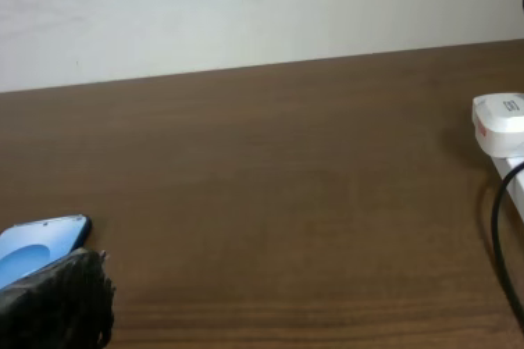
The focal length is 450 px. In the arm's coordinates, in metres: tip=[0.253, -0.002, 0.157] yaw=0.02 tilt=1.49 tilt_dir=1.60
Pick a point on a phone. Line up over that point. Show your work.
Phone: pixel (32, 244)
Spot straight below the gripper: below the image
Gap right in the image ≈ -0.251 m
Gap up in the image ≈ 0.190 m
Image right, in the arm's axes = (cos(yaw), sin(yaw)) = (cos(0.02), sin(0.02)) = (1.000, 0.020)
Image up, in the arm's axes = (-sin(yaw), cos(yaw)) = (-0.020, 1.000)
Move = gap right × image right + gap up × image up = -0.251 × (1.000, 0.020) + 0.190 × (-0.020, 1.000) = (-0.255, 0.185) m
New position = tip + move = (0.253, -0.002) + (-0.255, 0.185) = (-0.002, 0.183) m
Distance to move = √((-0.255)² + 0.185²) = 0.315 m
Lined up before the move (within 0.02 m)? 0.315 ≥ 0.02, so no
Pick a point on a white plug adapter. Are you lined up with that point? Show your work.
White plug adapter: pixel (520, 125)
Spot straight below the gripper: below the image
Gap right in the image ≈ 0.136 m
Gap up in the image ≈ 0.228 m
Image right, in the arm's axes = (cos(yaw), sin(yaw)) = (cos(0.02), sin(0.02)) = (1.000, 0.020)
Image up, in the arm's axes = (-sin(yaw), cos(yaw)) = (-0.020, 1.000)
Move = gap right × image right + gap up × image up = 0.136 × (1.000, 0.020) + 0.228 × (-0.020, 1.000) = (0.131, 0.231) m
New position = tip + move = (0.253, -0.002) + (0.131, 0.231) = (0.384, 0.229) m
Distance to move = √(0.131² + 0.231²) = 0.266 m
Lined up (within 0.02 m)? 0.266 ≥ 0.02, so no
